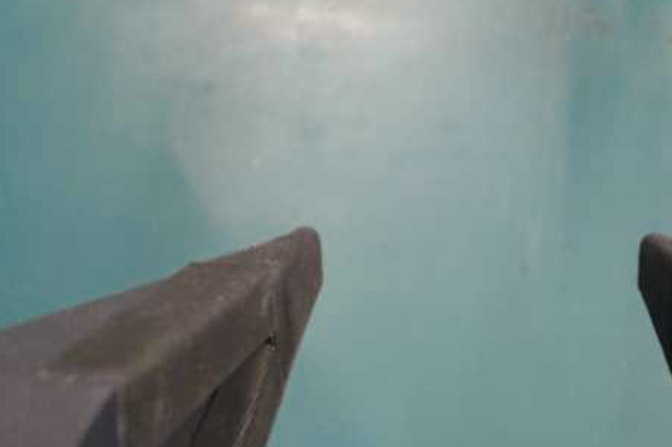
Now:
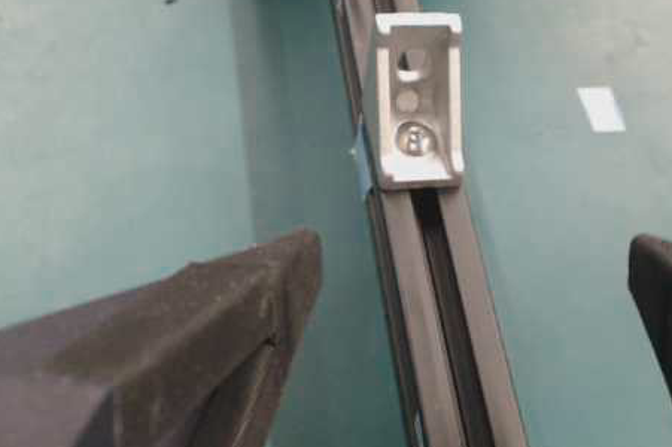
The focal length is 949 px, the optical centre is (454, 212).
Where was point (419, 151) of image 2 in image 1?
out of view
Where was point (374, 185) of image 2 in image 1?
out of view
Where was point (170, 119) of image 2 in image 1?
out of view
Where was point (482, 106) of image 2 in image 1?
out of view
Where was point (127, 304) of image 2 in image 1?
on the gripper
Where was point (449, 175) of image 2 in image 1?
out of view
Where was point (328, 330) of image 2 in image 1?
out of view
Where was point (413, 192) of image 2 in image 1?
out of view
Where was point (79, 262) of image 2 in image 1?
out of view
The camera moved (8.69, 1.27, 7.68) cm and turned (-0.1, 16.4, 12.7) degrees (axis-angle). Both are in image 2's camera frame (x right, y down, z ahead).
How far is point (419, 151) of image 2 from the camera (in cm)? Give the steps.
In image 1: out of view, so can't triangulate
Estimated depth ≈ 21.0 cm
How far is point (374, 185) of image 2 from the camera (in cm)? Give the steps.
In image 1: out of view, so can't triangulate
Estimated depth ≈ 21.4 cm
